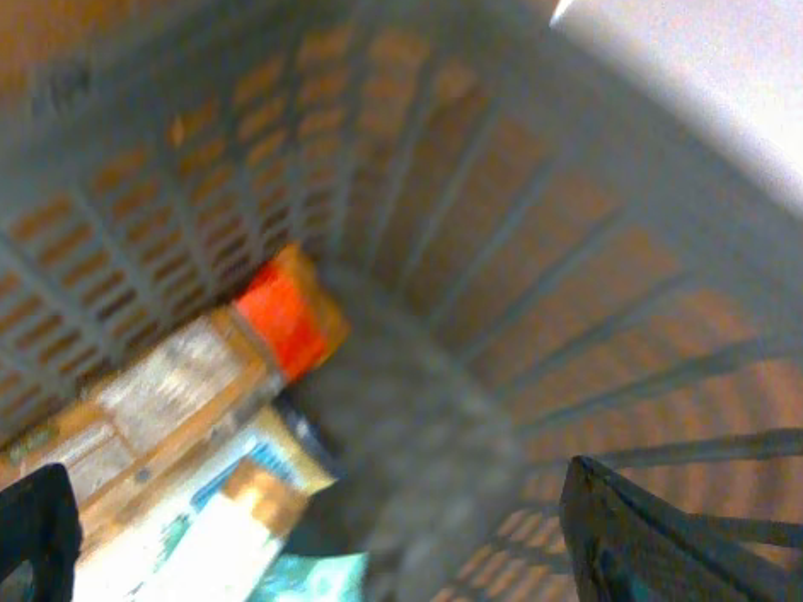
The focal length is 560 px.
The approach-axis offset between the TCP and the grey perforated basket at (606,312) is 6 inches.
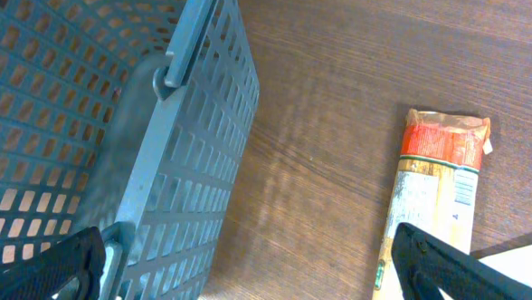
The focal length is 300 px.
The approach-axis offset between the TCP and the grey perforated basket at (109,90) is 15 inches.
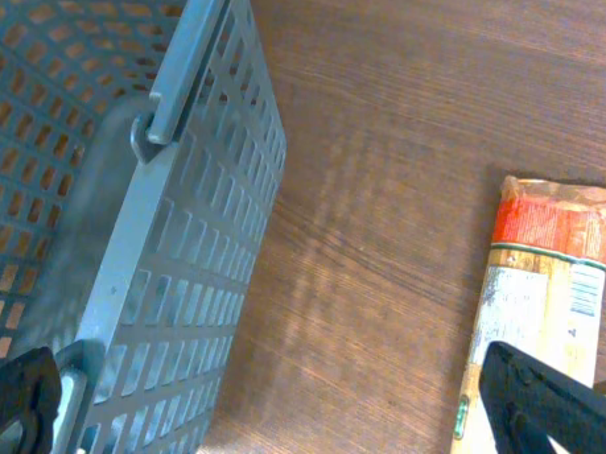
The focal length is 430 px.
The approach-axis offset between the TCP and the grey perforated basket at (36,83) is 14 inches.
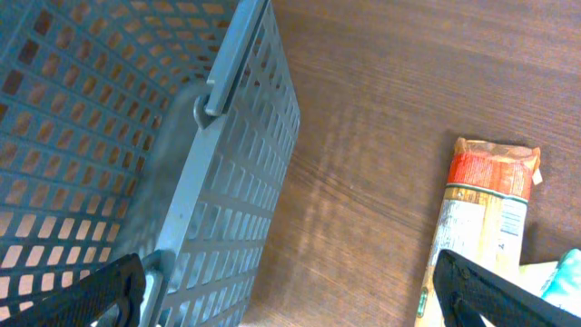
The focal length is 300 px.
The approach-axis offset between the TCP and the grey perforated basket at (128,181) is 12 inches.
